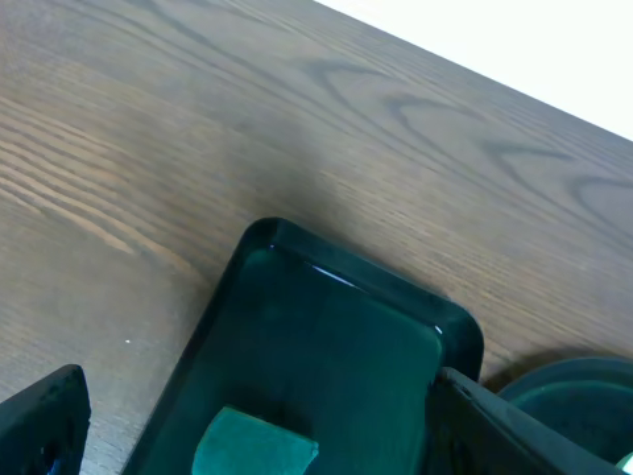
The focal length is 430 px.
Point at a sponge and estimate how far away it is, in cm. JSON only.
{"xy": [259, 453], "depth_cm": 25.2}
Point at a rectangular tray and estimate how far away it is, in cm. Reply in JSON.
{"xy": [361, 331], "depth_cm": 32.4}
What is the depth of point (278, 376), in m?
0.301
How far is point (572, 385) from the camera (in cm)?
33.1
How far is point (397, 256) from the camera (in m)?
0.359
